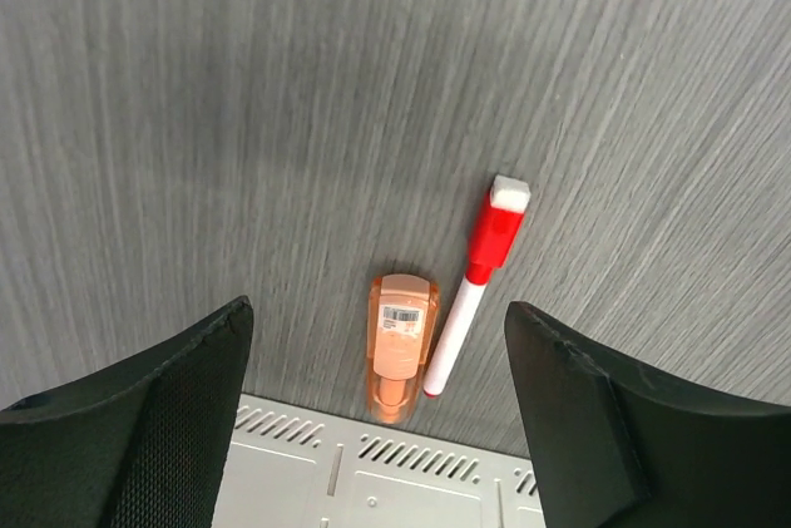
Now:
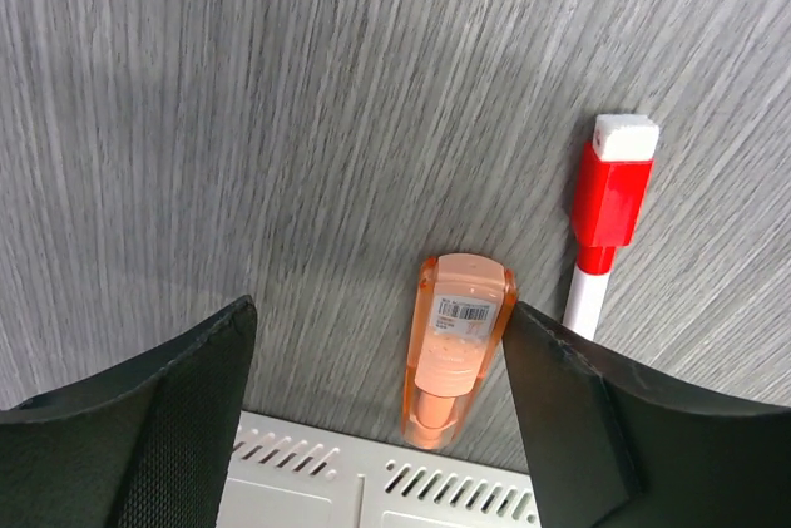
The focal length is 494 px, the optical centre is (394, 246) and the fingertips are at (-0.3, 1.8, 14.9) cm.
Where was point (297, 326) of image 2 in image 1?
[285, 329]
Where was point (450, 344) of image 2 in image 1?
[395, 339]
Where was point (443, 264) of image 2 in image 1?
[385, 282]
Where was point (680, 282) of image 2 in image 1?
[559, 291]
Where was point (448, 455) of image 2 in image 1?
[411, 431]
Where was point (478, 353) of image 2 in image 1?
[416, 345]
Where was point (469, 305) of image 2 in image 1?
[404, 311]
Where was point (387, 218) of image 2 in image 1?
[341, 250]
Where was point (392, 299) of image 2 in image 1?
[351, 308]
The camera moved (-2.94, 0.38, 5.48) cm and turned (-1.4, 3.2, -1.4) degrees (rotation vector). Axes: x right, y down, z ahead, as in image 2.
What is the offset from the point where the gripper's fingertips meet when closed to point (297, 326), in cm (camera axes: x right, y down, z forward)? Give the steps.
In image 1: (285, 329)
Lens distortion: small
Corrected for the turn = (285, 329) rotated by (1.4, -3.2, 1.4) degrees = (254, 315)
Shift in x = 254 - 297 = -43 px
Pixels from centre = 254 - 394 = -140 px
Depth = (focal length · move right - pixels from centre · move ahead) / shift = (494 · (-2.94) - (-140) · 5.48) / (-43) = (-1452.36 - (-767.2)) / (-43) = -685.16 / (-43) = 15.9 cm
Right of the camera = (x - centre x) · depth / focal length = (297 - 394) · 15.9 / 494 = -3.1 cm
Down from the camera = (y - centre y) · depth / focal length = (326 - 246) · 15.9 / 494 = 2.6 cm
Offset = (right, down, depth) - fingertips = (-3.1, 2.6, 15.9) - (-0.3, 1.8, 14.9) = (-2.8, 0.8, 1.0) cm
Between the fingers? maybe
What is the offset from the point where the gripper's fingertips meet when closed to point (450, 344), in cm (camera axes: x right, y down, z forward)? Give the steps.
In image 1: (395, 339)
Lens distortion: small
Corrected for the turn = (395, 339) rotated by (1.4, -3.2, 1.4) degrees = (365, 326)
Shift in x = 365 - 450 = -85 px
Pixels from centre = 365 - 394 = -29 px
Depth = (focal length · move right - pixels from centre · move ahead) / shift = (494 · (-2.94) - (-29) · 5.48) / (-85) = (-1452.36 - (-158.92)) / (-85) = -1293.44 / (-85) = 15.2 cm
Right of the camera = (x - centre x) · depth / focal length = (450 - 394) · 15.2 / 494 = 1.7 cm
Down from the camera = (y - centre y) · depth / focal length = (344 - 246) · 15.2 / 494 = 3.0 cm
Offset = (right, down, depth) - fingertips = (1.7, 3.0, 15.2) - (-0.3, 1.8, 14.9) = (2.0, 1.2, 0.3) cm
Between the fingers? maybe
